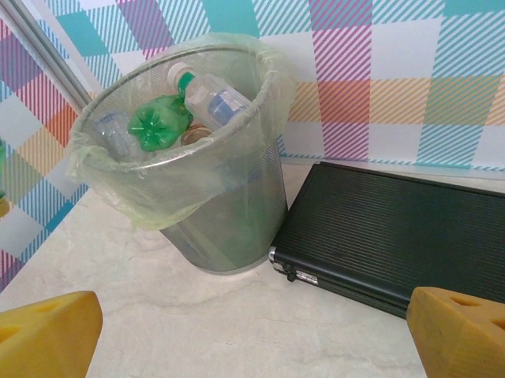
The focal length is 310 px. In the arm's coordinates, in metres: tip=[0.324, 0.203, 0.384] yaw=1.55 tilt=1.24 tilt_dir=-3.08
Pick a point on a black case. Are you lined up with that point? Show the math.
Black case: pixel (394, 237)
Spot straight below the gripper: below the picture
Offset right in the picture ~ 0.130 m
Offset up in the picture ~ 0.210 m
Picture right, in the arm's axes = (cos(yaw), sin(yaw)) = (cos(1.55), sin(1.55)) = (0.021, 1.000)
Picture up, in the arm's axes = (-sin(yaw), cos(yaw)) = (-1.000, 0.021)
Move = offset right * picture right + offset up * picture up = 0.130 * (0.021, 1.000) + 0.210 * (-1.000, 0.021) = (-0.207, 0.134) m
Goal = tip + move = (0.324, 0.203) + (-0.207, 0.134) = (0.117, 0.337) m
Distance to move = sqrt((-0.207)**2 + 0.134**2) = 0.247 m
Lined up (within 0.02 m)? 0.247 >= 0.02, so no
